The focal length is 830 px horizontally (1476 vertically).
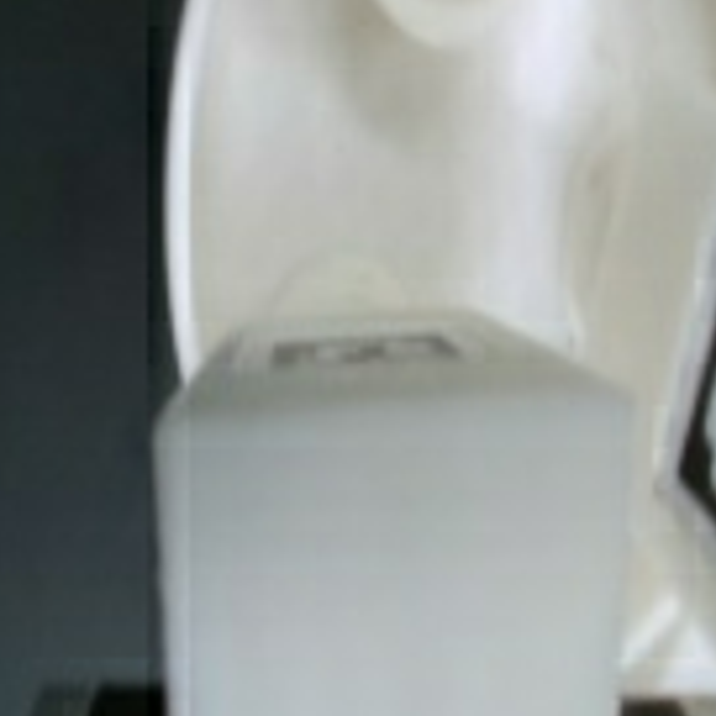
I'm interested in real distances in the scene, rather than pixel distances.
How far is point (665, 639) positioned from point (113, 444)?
102 mm

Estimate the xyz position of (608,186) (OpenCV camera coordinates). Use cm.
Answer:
(4.4, -1.7, 14.9)

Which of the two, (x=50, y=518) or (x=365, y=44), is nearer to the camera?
(x=365, y=44)

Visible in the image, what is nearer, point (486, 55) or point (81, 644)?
point (486, 55)

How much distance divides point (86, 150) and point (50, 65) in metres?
0.010

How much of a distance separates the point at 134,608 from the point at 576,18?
104 millimetres

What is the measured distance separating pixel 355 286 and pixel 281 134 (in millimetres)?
21

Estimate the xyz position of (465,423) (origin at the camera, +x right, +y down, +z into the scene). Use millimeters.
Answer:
(9, 3, 67)

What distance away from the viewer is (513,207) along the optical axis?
0.149m

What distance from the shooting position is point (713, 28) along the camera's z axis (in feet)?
0.481

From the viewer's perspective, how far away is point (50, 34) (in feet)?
0.464

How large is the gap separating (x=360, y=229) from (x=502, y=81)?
0.093 feet

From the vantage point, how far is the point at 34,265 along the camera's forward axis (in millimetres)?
149

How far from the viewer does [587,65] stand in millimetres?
145

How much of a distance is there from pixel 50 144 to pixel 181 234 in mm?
28

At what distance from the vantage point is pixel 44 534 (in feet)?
0.524

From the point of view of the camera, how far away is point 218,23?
13.3cm

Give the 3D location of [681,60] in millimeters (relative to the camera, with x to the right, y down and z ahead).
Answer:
(56, -29, 147)

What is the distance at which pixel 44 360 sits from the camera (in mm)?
153

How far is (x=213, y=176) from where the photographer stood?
140mm
